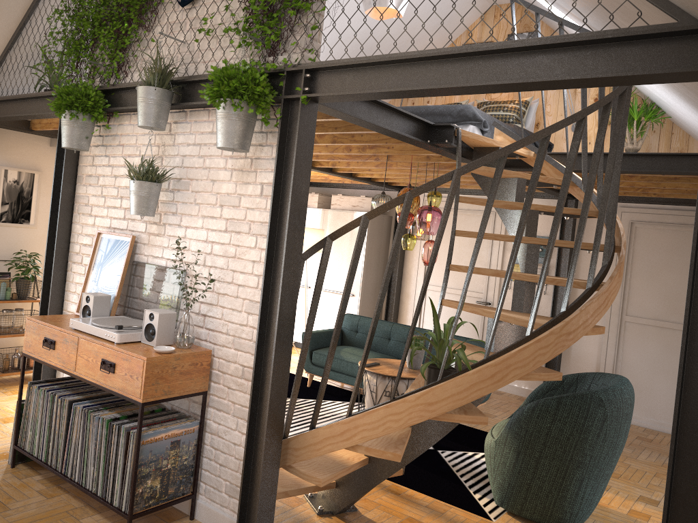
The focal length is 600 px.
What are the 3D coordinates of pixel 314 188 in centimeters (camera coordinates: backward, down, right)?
(-925, -72, -53)

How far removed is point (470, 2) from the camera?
740cm

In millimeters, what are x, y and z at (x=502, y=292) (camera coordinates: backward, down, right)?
(-2990, 281, 761)

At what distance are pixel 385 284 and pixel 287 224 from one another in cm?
58

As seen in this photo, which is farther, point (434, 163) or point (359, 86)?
point (434, 163)

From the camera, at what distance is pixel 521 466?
12.3 feet

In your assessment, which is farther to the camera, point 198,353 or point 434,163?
point 434,163

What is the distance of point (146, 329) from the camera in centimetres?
338

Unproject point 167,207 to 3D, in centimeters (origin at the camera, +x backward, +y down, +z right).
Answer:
(-376, -18, -113)

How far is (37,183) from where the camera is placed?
6.15 m

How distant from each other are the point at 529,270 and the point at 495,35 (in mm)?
4730

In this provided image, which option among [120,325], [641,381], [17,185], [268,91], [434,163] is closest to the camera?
[268,91]

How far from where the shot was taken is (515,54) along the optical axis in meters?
2.42

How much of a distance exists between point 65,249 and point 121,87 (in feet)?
4.25

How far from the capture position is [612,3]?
292 cm

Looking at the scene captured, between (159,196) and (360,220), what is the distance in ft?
4.76

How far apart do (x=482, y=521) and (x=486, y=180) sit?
7.52 ft

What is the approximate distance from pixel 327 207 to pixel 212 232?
5.13m

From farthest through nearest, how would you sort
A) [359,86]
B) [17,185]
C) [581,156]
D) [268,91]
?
[17,185] → [581,156] → [268,91] → [359,86]

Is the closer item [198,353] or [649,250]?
[198,353]

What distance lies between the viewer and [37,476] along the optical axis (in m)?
3.73

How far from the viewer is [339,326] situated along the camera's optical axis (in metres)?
3.14

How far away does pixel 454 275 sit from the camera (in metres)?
7.75
